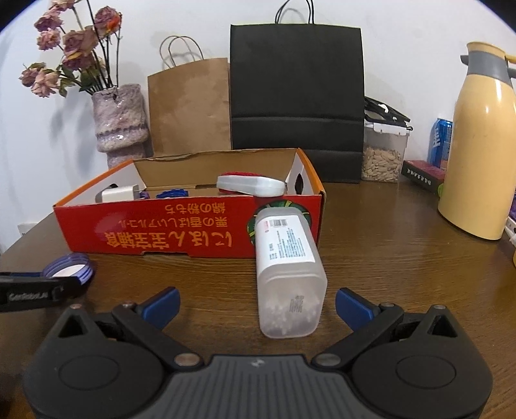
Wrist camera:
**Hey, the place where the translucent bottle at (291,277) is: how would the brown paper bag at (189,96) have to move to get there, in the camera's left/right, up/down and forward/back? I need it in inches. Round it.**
6 right, 12 down and 12 back

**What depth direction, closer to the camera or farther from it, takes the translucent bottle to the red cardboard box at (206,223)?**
farther

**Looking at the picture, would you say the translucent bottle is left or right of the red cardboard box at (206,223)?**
right

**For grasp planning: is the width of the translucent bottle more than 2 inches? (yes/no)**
no

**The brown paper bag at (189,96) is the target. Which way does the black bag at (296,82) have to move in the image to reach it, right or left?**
left

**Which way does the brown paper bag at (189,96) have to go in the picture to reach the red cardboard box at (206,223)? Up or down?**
down

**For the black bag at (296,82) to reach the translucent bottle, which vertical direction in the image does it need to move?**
down

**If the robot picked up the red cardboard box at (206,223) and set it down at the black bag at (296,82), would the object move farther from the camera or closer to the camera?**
farther

